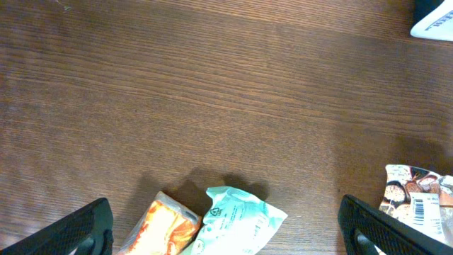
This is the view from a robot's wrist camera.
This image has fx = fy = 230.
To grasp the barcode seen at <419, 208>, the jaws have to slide right.
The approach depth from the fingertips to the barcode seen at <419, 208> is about 10.3 cm.
